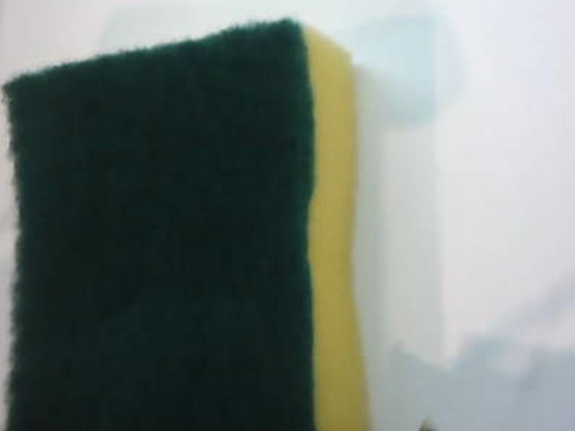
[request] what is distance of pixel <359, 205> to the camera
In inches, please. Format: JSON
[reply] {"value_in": 5.5}
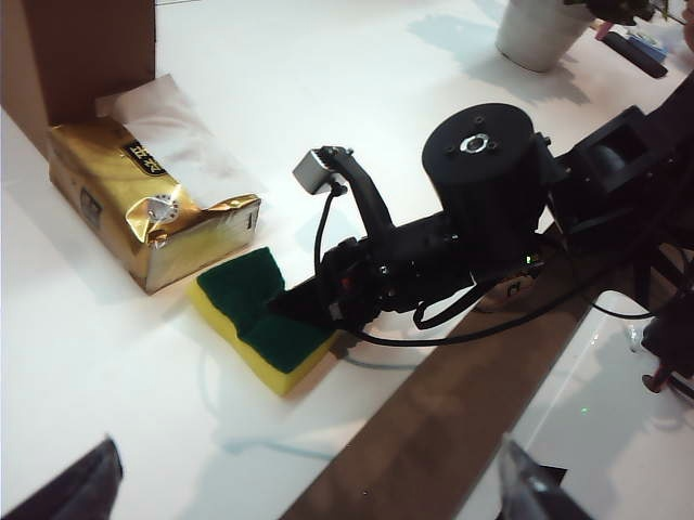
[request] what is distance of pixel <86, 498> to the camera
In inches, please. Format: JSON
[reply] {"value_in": 3.4}
